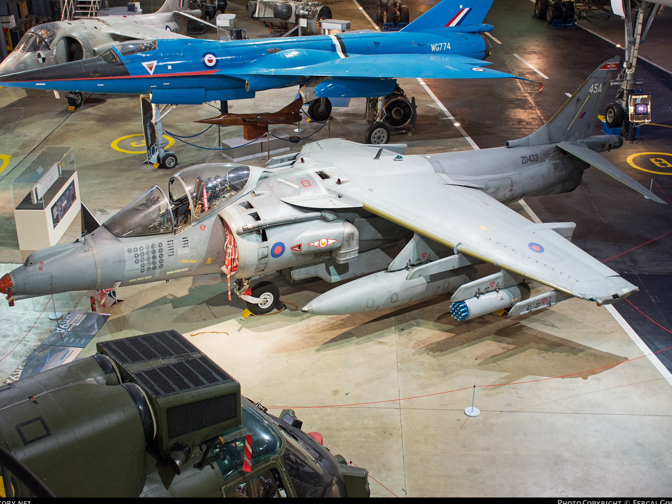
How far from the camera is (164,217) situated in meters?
10.2

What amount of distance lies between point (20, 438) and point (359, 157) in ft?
28.5

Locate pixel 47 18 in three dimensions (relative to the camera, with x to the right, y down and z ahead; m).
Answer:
(-13.50, -10.92, 29.45)

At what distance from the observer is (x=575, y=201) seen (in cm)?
1557

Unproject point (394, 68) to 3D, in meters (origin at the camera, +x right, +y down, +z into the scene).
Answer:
(1.62, -5.06, 17.37)

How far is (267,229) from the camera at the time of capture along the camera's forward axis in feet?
33.8

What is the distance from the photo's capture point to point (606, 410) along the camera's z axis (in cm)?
932

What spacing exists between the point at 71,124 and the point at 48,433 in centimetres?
1794

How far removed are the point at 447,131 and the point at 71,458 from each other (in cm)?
1730

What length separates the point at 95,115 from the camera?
21.4 meters

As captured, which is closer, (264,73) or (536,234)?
(536,234)

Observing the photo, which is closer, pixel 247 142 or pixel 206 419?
pixel 206 419

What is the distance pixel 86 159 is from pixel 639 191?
14.2 meters

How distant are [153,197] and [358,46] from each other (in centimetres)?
1057

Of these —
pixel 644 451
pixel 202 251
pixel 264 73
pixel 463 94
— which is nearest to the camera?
pixel 644 451

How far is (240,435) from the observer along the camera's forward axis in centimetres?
568

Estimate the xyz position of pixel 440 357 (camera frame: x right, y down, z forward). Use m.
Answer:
(1.72, 1.74, 10.42)

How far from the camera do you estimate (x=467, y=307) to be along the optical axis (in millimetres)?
9877

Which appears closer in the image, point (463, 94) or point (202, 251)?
point (202, 251)

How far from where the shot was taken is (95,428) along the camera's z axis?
4811mm

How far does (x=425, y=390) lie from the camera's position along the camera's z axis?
968cm

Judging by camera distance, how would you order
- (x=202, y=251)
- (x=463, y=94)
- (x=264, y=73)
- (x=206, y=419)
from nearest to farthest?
(x=206, y=419) → (x=202, y=251) → (x=264, y=73) → (x=463, y=94)

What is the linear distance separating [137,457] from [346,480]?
221cm
